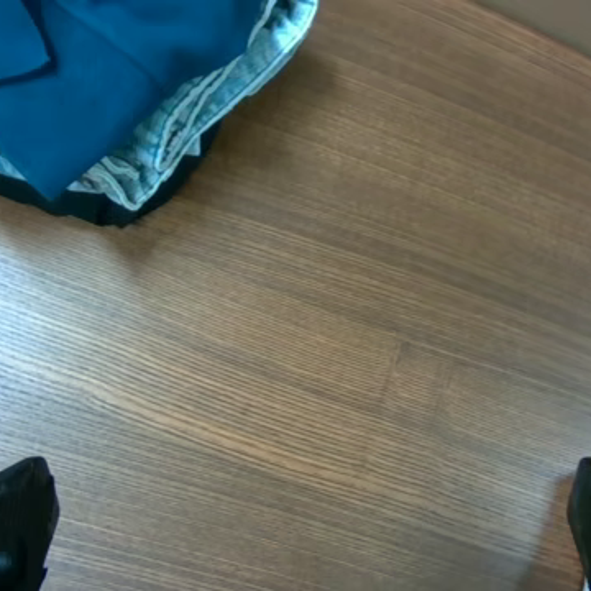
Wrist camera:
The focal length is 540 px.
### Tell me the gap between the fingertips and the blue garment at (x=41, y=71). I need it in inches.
8.6 inches

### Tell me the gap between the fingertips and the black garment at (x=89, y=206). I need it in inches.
9.6 inches

